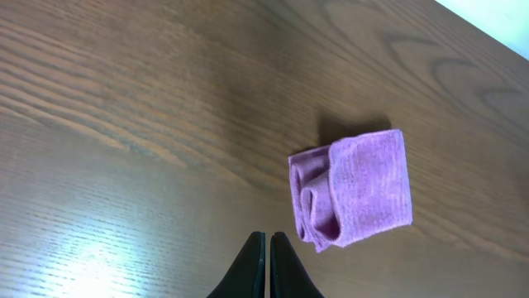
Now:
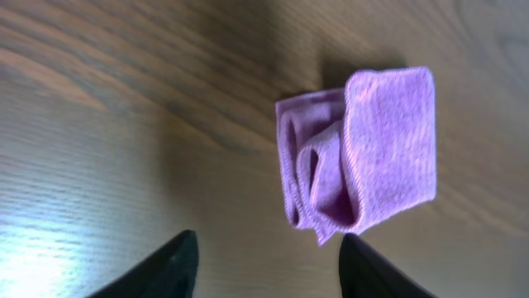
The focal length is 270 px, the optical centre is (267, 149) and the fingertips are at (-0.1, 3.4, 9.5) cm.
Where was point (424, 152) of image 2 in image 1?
[397, 189]
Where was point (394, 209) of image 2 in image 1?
[373, 230]
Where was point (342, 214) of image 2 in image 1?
[333, 232]
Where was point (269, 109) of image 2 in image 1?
[284, 161]
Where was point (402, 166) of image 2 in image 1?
[380, 199]
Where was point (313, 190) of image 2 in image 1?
[312, 216]
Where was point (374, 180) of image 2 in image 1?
[357, 209]
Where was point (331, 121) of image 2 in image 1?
[324, 169]
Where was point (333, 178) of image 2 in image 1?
[326, 207]
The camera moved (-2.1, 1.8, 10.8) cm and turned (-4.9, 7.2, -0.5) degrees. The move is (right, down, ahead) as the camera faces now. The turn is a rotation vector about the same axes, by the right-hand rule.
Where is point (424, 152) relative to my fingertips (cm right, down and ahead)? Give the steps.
In image 1: (397, 189)
Lens distortion: small
Without the rotation = (397, 189) rotated by (4.9, -7.2, 0.5) degrees = (356, 165)
Disparity in x = 356 - 424 = -68 px
Pixels from centre = 356 - 267 = 89 px
Depth = (focal length * move right - pixels from centre * move ahead) / disparity = (270 * (-2.1) - 89 * 10.8) / (-68) = (-567 - 961.2) / (-68) = -1528.2 / (-68) = 22.5 cm
Right of the camera ≈ 13.3 cm
Down from the camera ≈ 0.3 cm
Offset = (right, down, depth) - fingertips = (13.3, 0.3, 22.5) - (-0.1, 3.4, 9.5) = (13.4, -3.1, 13.0) cm
Between the fingers? no
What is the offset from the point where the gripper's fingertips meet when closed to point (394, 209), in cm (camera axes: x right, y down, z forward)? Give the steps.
In image 1: (373, 230)
Lens distortion: small
Without the rotation = (373, 230) rotated by (4.9, -7.2, 0.5) degrees = (333, 203)
Disparity in x = 333 - 394 = -61 px
Pixels from centre = 333 - 267 = 66 px
Depth = (focal length * move right - pixels from centre * move ahead) / disparity = (270 * (-2.1) - 66 * 10.8) / (-61) = (-567 - 712.8) / (-61) = -1279.8 / (-61) = 21.0 cm
Right of the camera = (x - centre x) * depth / focal length = (394 - 267) * 21.0 / 270 = 9.9 cm
Down from the camera = (y - centre y) * depth / focal length = (209 - 149) * 21.0 / 270 = 4.7 cm
Offset = (right, down, depth) - fingertips = (9.9, 4.7, 21.0) - (-0.1, 3.4, 9.5) = (10.0, 1.3, 11.5) cm
Between the fingers? no
